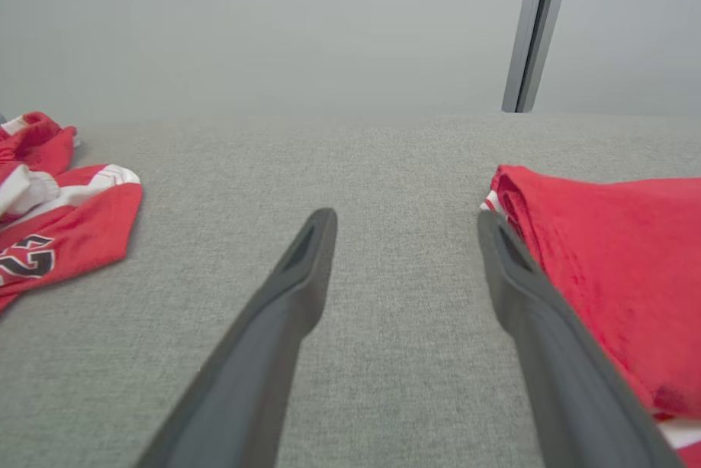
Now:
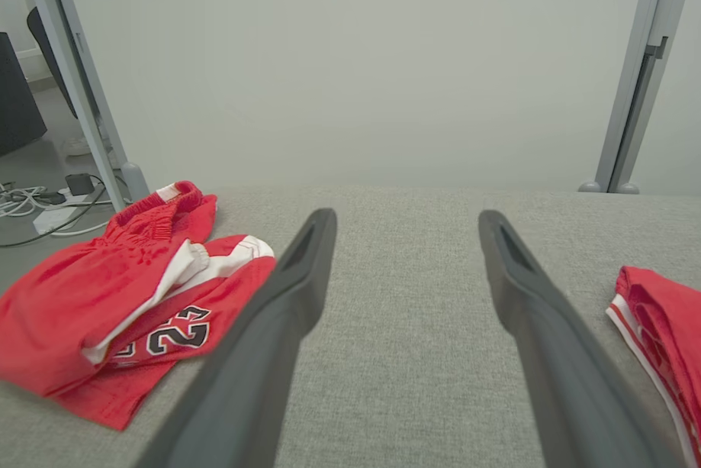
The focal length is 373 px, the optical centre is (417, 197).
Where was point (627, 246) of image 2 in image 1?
[511, 153]
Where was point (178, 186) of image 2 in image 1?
[27, 118]
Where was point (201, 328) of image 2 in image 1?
[44, 256]
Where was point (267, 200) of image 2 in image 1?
[139, 131]
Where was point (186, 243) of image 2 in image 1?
[21, 168]
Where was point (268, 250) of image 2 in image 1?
[134, 177]
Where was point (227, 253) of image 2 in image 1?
[85, 183]
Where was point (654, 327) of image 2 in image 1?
[514, 209]
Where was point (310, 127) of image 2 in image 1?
[200, 59]
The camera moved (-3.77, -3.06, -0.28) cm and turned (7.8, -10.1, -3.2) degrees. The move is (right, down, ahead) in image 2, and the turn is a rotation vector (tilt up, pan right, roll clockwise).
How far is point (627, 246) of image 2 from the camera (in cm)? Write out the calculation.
Same point in image 1: (511, 153)
Lens distortion: small
Without the rotation = (511, 153) rotated by (-7.8, 10.1, 3.2) degrees = (585, 210)
Shift in x = 585 - 627 = -42 px
Pixels from centre = 585 - 417 = 168 px
Depth = (focal length * move right - pixels from centre * move ahead) / shift = (373 * (-3.77) - 168 * (-0.28)) / (-42) = (-1406.21 - (-47.04)) / (-42) = -1359.17 / (-42) = 32.4 cm
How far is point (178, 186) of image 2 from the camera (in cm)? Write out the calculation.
Same point in image 1: (27, 118)
Lens distortion: too large to triangulate
Estimated depth ~ 39.2 cm
